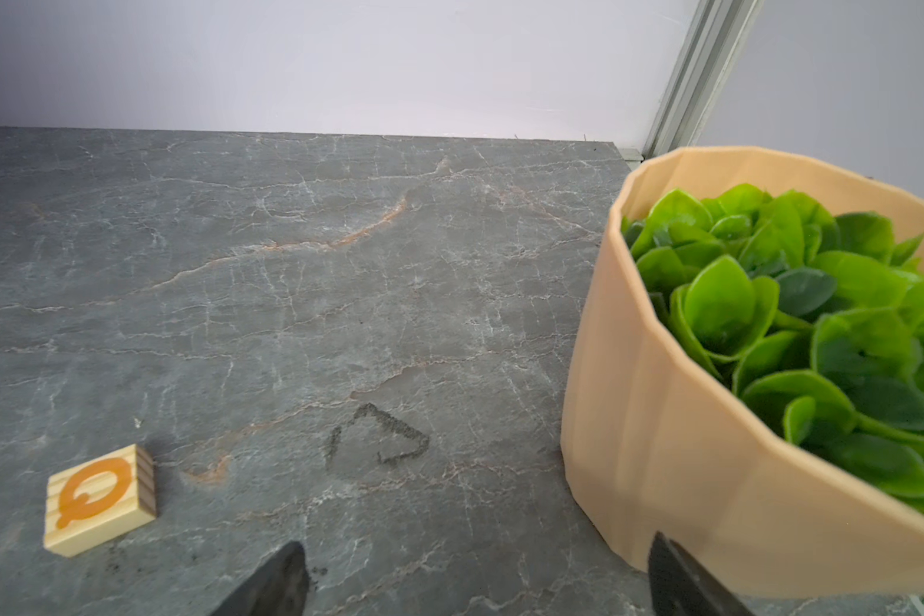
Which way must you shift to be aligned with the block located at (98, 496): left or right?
Left, judging by the image.

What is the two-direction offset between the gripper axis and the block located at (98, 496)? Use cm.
Move the gripper 15.3 cm to the left and 3.5 cm down.

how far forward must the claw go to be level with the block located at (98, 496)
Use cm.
5.3 cm more.

